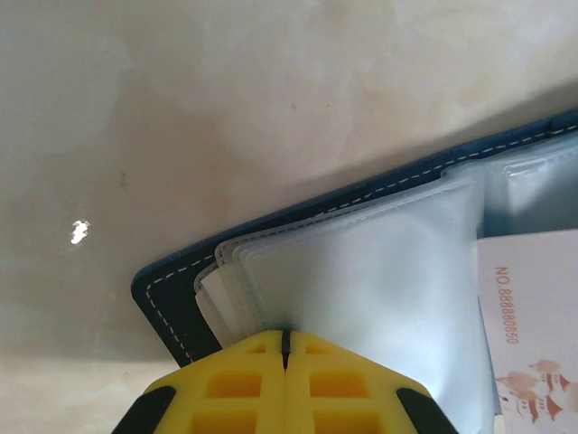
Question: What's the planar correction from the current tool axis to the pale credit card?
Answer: 0.059 m right and 0.023 m up, then it's aligned.

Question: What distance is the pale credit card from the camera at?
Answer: Estimated at 0.086 m.

